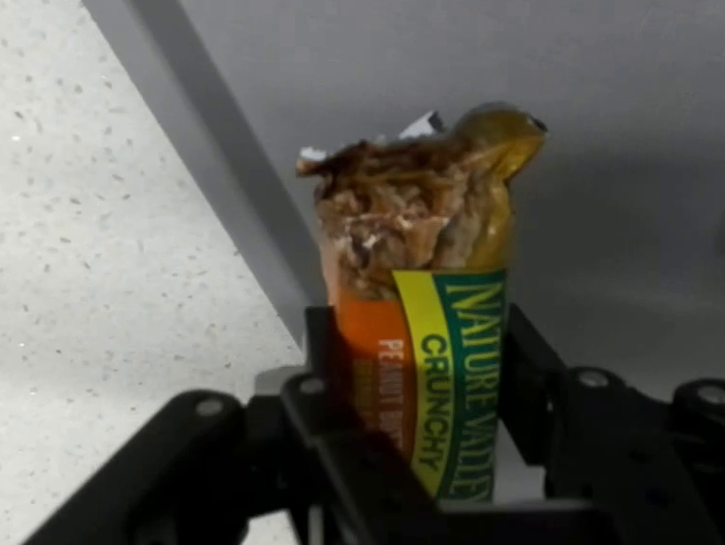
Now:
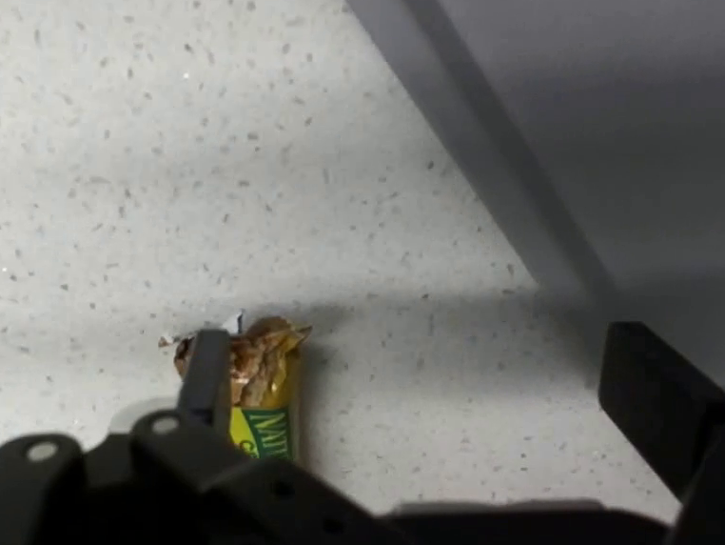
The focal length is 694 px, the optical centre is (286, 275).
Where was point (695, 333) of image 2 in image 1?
hidden
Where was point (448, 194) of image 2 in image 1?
[251, 280]
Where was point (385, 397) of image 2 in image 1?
hidden
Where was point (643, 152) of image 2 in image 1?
hidden
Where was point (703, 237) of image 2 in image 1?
hidden
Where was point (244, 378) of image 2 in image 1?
hidden
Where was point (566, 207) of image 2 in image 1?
hidden
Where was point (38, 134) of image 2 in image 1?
out of view
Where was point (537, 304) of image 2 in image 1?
hidden
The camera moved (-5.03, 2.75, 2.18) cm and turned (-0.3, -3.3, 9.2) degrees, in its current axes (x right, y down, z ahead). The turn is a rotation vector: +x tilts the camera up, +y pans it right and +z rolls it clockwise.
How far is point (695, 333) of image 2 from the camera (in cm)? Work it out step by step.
In image 1: hidden, so can't triangulate
Estimated depth ~ 24.6 cm
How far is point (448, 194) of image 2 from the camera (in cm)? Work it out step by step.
In image 1: (251, 280)
Lens distortion: small
With the camera's turn undone = (251, 280) rotated by (0.3, 3.3, -9.2) degrees = (292, 279)
Disparity in x = 292 - 448 = -156 px
Pixels from centre = 292 - 286 = 6 px
Depth = (focal length * move right - pixels from centre * move ahead) / disparity = (694 * (-5.03) - 6 * 2.18) / (-156) = (-3490.82 - 13.08) / (-156) = -3503.9 / (-156) = 22.5 cm
